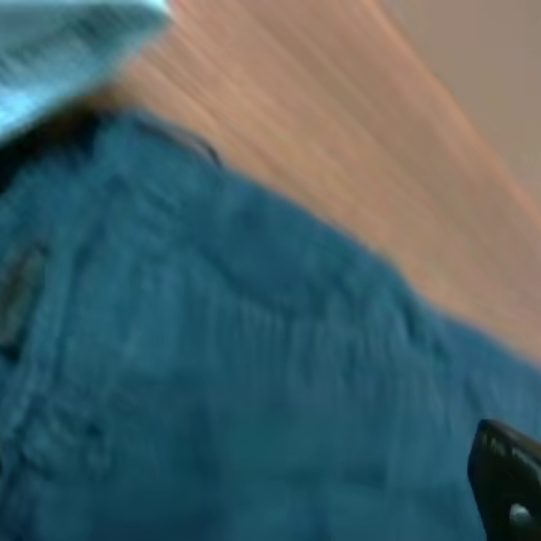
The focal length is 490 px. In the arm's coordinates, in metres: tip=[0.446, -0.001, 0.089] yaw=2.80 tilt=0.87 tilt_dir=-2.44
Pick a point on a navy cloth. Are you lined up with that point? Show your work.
Navy cloth: at (238, 346)
Where the gripper would land if lowered straight down: (92, 425)
Error right in the picture ≈ 0.064 m
Error up in the picture ≈ 0.033 m
Picture right, in the arm's axes = (cos(yaw), sin(yaw)) = (cos(2.80), sin(2.80)) = (-0.942, 0.335)
Picture up, in the arm's axes = (-sin(yaw), cos(yaw)) = (-0.335, -0.942)
Move = error right · picture right + error up · picture up = 0.064 · (-0.942, 0.335) + 0.033 · (-0.335, -0.942) = (-0.071, -0.010) m
Target = tip + move = (0.446, -0.001) + (-0.071, -0.010) = (0.375, -0.011) m
Length of the move = √((-0.071)² + (-0.010)²) = 0.072 m
Lined up (within 0.02 m)? 0.072 ≥ 0.02, so no
